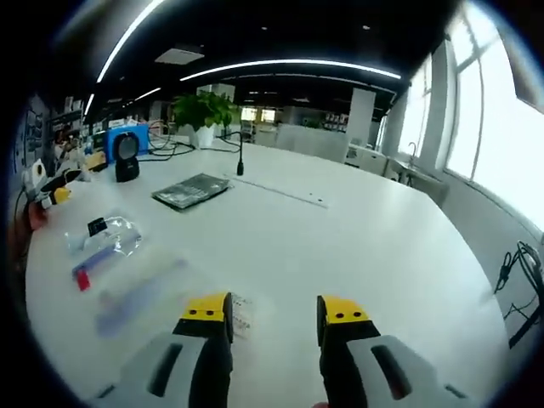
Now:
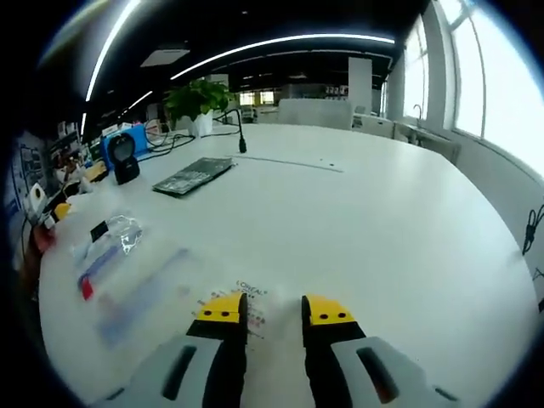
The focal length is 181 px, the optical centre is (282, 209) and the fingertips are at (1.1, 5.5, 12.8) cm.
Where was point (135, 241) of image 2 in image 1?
[134, 246]
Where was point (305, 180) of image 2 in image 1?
[295, 213]
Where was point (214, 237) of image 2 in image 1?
[209, 254]
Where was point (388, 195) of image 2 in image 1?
[372, 232]
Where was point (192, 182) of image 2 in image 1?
[191, 197]
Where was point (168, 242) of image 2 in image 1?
[166, 251]
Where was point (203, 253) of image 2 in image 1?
[198, 266]
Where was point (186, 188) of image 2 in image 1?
[185, 203]
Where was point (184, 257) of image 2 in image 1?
[180, 267]
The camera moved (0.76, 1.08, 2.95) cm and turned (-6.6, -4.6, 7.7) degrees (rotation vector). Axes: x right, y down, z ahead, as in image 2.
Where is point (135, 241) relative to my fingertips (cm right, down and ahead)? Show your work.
Match in image 1: (134, 246)
Lens distortion: large, but it mostly cancels out here
With the camera's turn undone = (134, 246) rotated by (6.6, 4.6, -7.7) degrees = (164, 240)
Parallax in x = 164 - 135 = 29 px
Pixels from centre = 164 - 282 = -118 px
Depth = (focal length * move right - pixels from centre * move ahead) / parallax = (181 * 0.76 - (-118) * 2.95) / 29 = (137.56 - (-348.1)) / 29 = 485.66 / 29 = 16.7 cm
Right of the camera ≈ -18.4 cm
Down from the camera ≈ 4.0 cm
Offset = (right, down, depth) - fingertips = (-18.4, 4.0, 16.7) - (1.1, 5.5, 12.8) = (-19.5, -1.5, 3.9) cm
Would closing now pinch that exact spot? no
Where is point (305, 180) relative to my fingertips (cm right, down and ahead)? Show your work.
Match in image 1: (295, 213)
Lens distortion: small
With the camera's turn undone = (295, 213) rotated by (6.6, 4.6, -7.7) degrees = (309, 189)
Parallax in y = 189 - 180 = 9 px, too small to triangulate
Depth ≈ 29.0 cm
Right of the camera ≈ 3.7 cm
Down from the camera ≈ -4.8 cm
Offset = (right, down, depth) - fingertips = (3.7, -4.8, 29.0) - (1.1, 5.5, 12.8) = (2.6, -10.3, 16.2) cm
Would closing now pinch that exact spot? no
